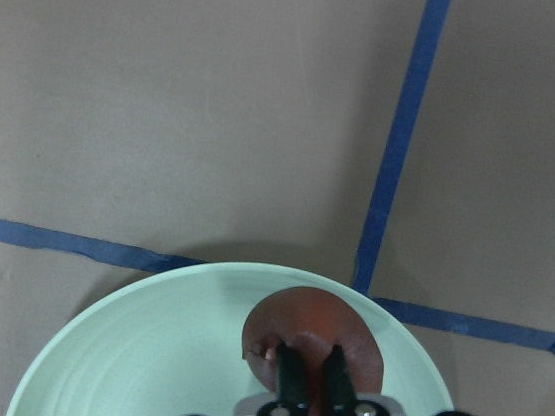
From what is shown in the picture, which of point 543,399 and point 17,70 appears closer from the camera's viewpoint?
point 17,70

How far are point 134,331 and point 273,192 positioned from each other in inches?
3.41

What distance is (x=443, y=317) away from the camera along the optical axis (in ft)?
0.726

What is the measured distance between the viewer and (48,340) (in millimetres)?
210

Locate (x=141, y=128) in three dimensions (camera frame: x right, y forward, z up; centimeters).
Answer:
(-5.8, 19.7, 3.4)

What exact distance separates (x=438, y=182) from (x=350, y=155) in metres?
0.042

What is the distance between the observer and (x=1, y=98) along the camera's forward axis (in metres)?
0.191

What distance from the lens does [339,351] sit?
15.1 cm

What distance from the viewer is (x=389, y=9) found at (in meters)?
0.196

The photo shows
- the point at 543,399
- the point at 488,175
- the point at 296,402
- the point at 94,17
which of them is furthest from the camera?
the point at 543,399

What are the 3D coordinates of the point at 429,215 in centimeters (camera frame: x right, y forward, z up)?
(6.9, 21.2, -0.3)

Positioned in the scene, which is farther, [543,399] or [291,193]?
[543,399]

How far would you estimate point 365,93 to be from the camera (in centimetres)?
20.1

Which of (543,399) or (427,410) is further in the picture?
(543,399)

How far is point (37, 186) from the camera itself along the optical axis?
0.198 m

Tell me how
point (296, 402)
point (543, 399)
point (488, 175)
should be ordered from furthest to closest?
point (543, 399) > point (488, 175) > point (296, 402)

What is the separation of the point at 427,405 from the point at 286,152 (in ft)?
0.419

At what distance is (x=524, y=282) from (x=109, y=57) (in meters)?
0.213

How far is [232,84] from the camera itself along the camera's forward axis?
197 millimetres

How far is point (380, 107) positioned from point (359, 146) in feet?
0.062

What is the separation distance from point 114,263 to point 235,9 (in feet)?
0.396

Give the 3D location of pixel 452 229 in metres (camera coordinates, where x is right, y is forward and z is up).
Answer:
(0.081, 0.214, -0.010)

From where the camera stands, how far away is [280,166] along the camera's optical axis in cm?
20.4
